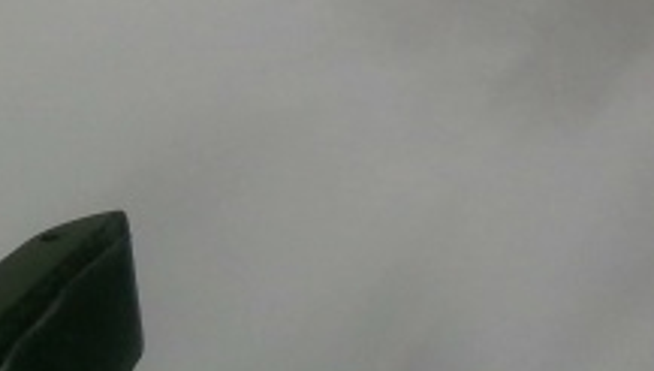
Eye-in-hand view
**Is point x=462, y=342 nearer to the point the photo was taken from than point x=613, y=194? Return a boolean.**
True

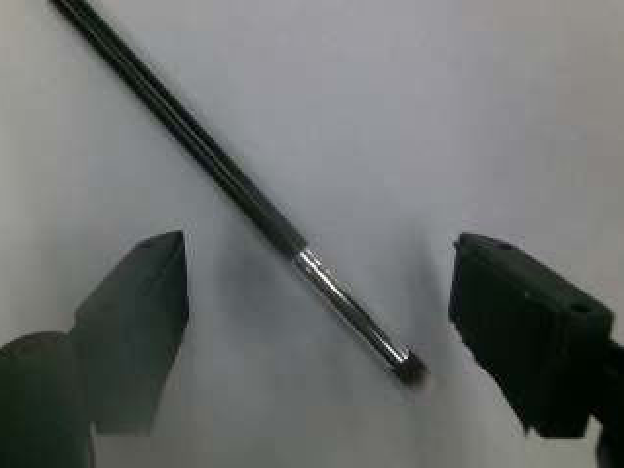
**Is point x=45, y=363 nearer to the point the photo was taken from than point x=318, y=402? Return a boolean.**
True

